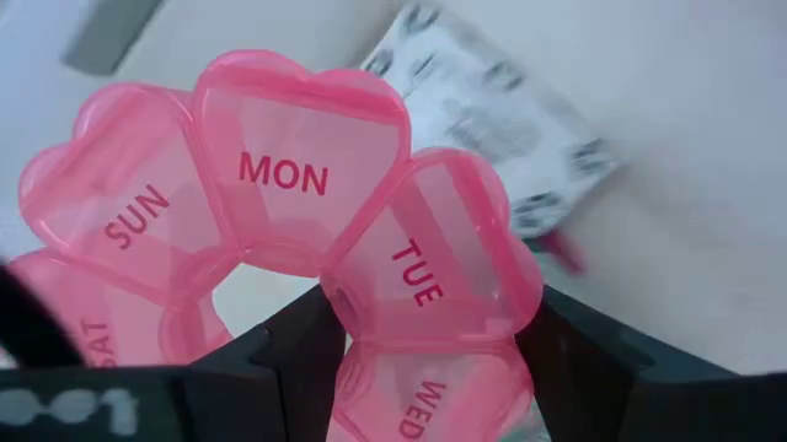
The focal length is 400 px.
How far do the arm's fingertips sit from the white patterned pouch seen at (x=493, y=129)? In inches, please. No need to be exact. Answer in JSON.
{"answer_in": 7}
